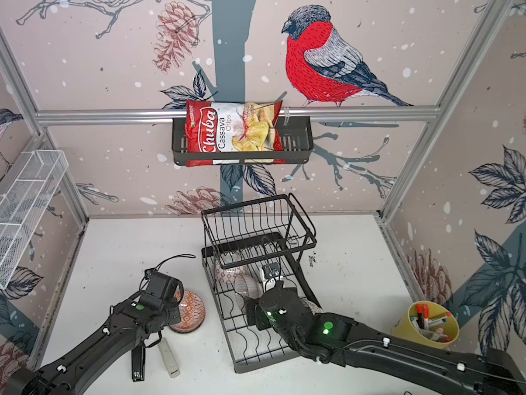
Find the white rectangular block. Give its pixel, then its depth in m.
(172, 366), 0.831 m
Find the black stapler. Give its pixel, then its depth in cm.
(137, 352), 84.5 cm
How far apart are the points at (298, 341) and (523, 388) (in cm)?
31.1
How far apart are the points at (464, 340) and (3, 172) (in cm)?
135.0
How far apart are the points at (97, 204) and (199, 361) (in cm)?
73.0
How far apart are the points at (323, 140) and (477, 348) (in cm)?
73.3
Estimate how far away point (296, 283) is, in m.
1.01
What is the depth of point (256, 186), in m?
1.20
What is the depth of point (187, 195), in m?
1.22
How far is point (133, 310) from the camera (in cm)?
61.6
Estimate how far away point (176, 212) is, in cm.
126.9
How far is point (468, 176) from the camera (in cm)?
84.6
